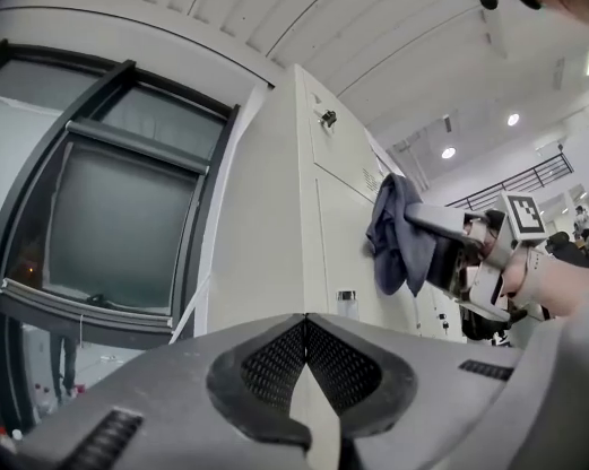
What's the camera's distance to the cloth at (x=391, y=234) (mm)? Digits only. 229
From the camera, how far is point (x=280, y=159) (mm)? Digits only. 264
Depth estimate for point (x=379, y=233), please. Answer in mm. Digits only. 256
